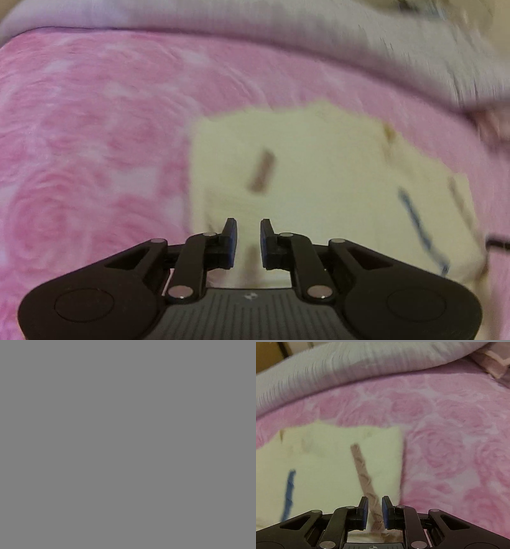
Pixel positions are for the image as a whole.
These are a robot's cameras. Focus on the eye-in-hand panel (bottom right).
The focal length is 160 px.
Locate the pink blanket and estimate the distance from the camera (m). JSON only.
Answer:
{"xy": [467, 453], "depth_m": 0.242}

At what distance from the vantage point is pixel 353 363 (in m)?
0.445

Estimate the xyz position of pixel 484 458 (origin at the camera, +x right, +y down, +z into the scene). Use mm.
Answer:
(176, 16, 229)

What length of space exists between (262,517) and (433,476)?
11.26 inches

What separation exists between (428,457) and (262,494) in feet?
1.069

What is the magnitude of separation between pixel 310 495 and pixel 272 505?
86 millimetres

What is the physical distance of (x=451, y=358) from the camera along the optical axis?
1.406 ft

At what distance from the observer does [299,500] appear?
21.7 centimetres

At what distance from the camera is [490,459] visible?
224mm

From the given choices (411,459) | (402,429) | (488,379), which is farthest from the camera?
(488,379)

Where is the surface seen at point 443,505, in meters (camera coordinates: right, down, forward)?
(0.084, 0.079, 0.192)

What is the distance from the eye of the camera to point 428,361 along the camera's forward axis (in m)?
0.436

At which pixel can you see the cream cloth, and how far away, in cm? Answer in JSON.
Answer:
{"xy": [331, 464], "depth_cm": 26.1}

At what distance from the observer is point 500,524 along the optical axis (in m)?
0.150

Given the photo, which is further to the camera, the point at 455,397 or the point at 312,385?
the point at 312,385

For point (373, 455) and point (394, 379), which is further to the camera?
point (394, 379)

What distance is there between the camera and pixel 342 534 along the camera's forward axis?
6.5cm

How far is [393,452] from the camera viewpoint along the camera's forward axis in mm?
259

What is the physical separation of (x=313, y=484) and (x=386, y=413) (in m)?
0.219
